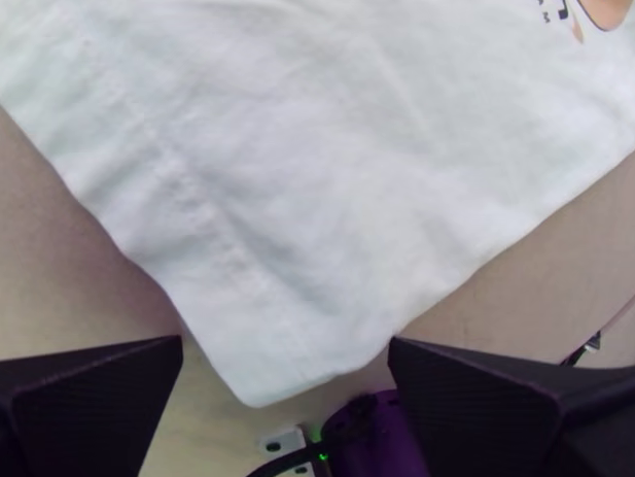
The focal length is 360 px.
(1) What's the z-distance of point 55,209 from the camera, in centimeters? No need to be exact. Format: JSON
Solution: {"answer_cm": 8}
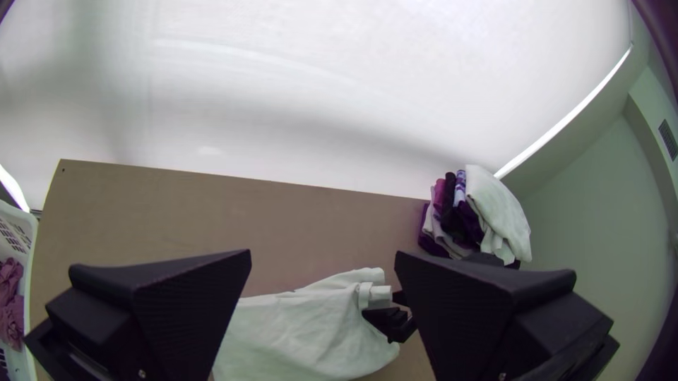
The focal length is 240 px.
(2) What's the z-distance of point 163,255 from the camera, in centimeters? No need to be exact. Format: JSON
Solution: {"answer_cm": 31}
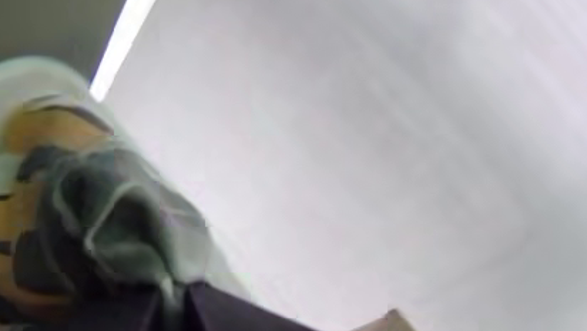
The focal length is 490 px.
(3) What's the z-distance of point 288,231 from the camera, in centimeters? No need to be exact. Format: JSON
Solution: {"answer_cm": 58}
